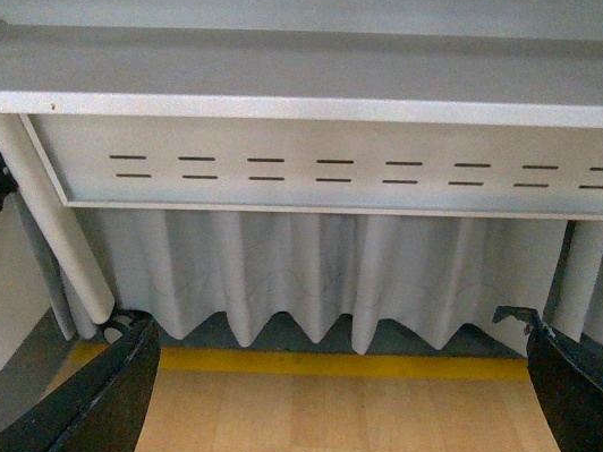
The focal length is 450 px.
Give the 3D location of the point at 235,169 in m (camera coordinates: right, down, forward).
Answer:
(-0.087, -0.074, 0.593)

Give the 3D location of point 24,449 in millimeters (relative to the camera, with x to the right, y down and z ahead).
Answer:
(-39, 32, 62)

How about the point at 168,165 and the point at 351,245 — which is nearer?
the point at 168,165

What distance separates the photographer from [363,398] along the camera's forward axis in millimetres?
752

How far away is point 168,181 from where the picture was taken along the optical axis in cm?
59.9

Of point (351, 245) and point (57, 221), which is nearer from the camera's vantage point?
point (57, 221)

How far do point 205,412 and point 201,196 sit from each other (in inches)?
14.10

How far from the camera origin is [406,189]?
61.2 cm

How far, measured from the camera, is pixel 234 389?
755 millimetres

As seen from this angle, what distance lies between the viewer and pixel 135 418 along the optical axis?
87 millimetres

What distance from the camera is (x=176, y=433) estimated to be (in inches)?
27.31

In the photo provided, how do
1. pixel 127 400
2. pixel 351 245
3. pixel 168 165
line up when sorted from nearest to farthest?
pixel 127 400
pixel 168 165
pixel 351 245

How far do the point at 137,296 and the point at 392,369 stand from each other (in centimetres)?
47.7

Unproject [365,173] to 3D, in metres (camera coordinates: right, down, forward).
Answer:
(0.084, -0.068, 0.597)

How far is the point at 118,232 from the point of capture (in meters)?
0.751

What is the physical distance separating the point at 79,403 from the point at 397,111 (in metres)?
0.360

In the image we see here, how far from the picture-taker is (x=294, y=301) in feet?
2.680

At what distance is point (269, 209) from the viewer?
0.649 meters

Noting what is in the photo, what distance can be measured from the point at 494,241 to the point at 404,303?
0.190 m

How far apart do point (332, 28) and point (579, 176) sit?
1.231ft

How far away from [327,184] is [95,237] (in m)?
0.412

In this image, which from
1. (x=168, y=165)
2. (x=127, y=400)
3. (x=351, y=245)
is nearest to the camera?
(x=127, y=400)
